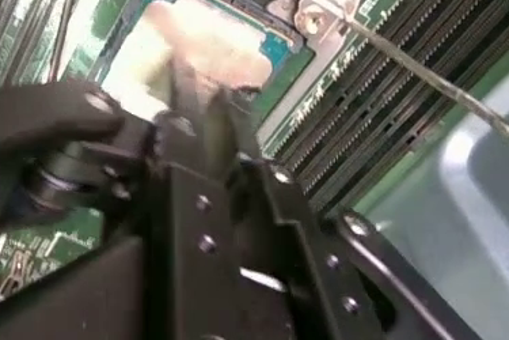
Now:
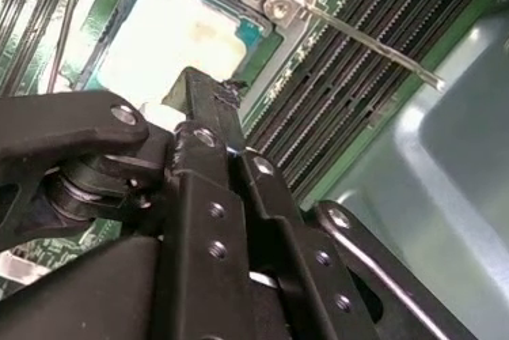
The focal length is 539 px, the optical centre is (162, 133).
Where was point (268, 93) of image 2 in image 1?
[295, 113]
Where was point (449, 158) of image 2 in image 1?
[507, 199]
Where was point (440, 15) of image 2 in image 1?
[504, 30]
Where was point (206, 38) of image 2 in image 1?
[226, 54]
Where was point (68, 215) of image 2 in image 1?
moved
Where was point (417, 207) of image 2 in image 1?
[466, 255]
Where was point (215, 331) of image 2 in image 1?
on the gripper
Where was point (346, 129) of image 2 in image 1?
[383, 156]
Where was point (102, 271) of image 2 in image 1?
on the gripper
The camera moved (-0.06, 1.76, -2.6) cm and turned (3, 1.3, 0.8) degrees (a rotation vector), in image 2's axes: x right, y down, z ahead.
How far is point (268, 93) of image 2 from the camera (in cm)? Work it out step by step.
Match in image 1: (295, 113)
Lens distortion: small
Corrected for the turn = (295, 113) rotated by (-3, -1.3, -0.8) degrees = (282, 140)
Disparity in y = 140 - 93 = 47 px
Pixels from centre = 140 - 133 = 7 px
Depth = (focal length · move down - pixels from centre · move ahead) / disparity = (539 · 1.76 - 7 · (-2.6)) / 47 = (948.64 - (-18.2)) / 47 = 966.84 / 47 = 20.6 cm
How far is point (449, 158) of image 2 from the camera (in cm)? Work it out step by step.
Match in image 1: (507, 199)
Lens distortion: small
Corrected for the turn = (507, 199) rotated by (-3, -1.3, -0.8) degrees = (494, 222)
Disparity in y = 222 - 158 = 64 px
Pixels from centre = 222 - 133 = 89 px
Depth = (focal length · move down - pixels from centre · move ahead) / disparity = (539 · 1.76 - 89 · (-2.6)) / 64 = (948.64 - (-231.4)) / 64 = 1180.04 / 64 = 18.4 cm
